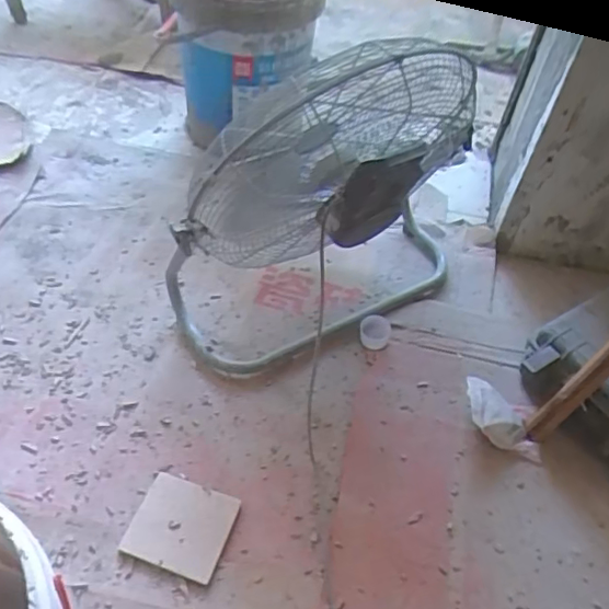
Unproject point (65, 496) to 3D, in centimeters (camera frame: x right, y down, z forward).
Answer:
(-33.7, 27.0, 88.1)

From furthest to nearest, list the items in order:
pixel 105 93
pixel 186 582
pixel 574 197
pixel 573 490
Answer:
pixel 105 93, pixel 574 197, pixel 573 490, pixel 186 582

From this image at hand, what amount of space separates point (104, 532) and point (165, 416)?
193 mm

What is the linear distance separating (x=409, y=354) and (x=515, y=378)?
191 millimetres

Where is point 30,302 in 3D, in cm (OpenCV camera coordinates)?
(-47.0, -0.3, 107.4)

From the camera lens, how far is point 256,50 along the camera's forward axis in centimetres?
127.9

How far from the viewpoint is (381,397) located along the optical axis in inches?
40.60

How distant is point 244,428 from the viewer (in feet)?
3.224

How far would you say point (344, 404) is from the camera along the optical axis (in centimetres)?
102.0

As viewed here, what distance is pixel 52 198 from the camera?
4.008 ft

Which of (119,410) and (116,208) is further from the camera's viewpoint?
(116,208)

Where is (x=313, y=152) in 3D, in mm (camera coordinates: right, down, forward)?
(16, -254, 1050)

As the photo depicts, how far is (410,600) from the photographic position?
32.54 inches

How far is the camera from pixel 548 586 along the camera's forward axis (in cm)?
85.7

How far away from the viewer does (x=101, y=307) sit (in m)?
1.094

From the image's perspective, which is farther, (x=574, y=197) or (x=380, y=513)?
(x=574, y=197)

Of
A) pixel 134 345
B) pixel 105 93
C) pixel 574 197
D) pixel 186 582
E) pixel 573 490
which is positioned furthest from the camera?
pixel 105 93

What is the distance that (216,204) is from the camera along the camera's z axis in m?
0.878

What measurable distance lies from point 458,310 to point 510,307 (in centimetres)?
10.5

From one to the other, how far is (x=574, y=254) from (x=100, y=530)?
0.999 metres

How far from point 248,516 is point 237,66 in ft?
3.049

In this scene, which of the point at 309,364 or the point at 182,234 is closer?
the point at 182,234

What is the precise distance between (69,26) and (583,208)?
1.348 m
